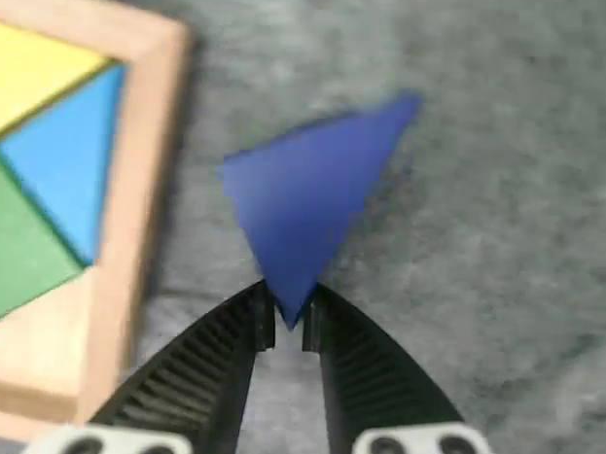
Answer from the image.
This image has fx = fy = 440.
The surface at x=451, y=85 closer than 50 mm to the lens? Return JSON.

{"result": false}

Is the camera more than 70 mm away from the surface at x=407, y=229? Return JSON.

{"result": true}

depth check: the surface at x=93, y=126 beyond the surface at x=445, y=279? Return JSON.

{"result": false}

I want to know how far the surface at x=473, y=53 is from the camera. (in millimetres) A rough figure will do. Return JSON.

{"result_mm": 103}

